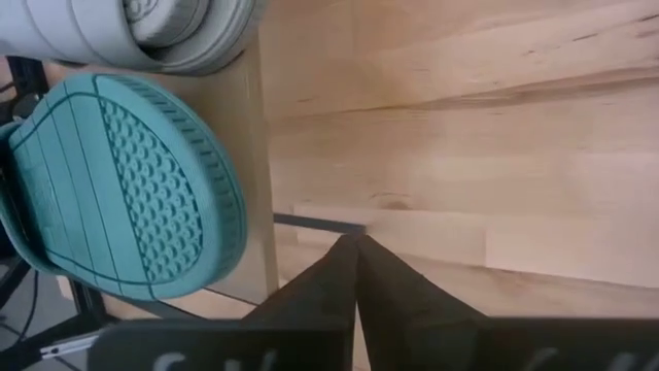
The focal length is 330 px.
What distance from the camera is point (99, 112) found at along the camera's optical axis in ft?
0.446

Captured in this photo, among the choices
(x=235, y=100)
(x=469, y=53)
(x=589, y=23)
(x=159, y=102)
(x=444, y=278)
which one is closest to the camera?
(x=159, y=102)

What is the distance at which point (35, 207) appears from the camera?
20.9 centimetres

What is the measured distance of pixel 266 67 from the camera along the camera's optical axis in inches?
13.80

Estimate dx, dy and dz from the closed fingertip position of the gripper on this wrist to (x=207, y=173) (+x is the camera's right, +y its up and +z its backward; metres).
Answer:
(-0.055, 0.024, -0.015)

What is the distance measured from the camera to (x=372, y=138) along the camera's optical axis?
1.018 feet

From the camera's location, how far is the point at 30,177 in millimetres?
203

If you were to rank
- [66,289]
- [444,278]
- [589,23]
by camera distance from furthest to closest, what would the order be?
1. [66,289]
2. [444,278]
3. [589,23]

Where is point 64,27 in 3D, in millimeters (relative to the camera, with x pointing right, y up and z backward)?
(-121, 74, -152)

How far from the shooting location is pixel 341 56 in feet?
1.006

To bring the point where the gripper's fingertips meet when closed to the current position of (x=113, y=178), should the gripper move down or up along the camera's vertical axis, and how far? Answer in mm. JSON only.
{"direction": "up", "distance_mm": 22}

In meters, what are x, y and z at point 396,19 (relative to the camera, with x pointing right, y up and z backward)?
(0.056, 0.139, -0.274)

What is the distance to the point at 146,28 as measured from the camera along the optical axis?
0.149 m

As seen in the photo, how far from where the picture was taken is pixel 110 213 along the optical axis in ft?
0.486

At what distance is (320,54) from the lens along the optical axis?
1.037 ft

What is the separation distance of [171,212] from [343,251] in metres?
0.076

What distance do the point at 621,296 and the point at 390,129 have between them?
212 millimetres

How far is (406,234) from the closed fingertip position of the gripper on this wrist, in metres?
0.216

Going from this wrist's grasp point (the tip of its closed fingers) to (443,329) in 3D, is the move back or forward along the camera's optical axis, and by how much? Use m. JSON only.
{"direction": "back", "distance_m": 0.062}

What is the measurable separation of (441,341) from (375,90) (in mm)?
275

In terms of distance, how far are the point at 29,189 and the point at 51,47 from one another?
0.099 meters

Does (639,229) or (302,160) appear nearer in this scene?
(639,229)

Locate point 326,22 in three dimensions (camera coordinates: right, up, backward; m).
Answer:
(-0.001, 0.152, -0.305)

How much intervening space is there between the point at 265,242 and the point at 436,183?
162 mm

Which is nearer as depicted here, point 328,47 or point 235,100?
point 235,100

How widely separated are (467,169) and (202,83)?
209 mm

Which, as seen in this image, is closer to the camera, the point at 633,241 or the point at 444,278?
the point at 633,241
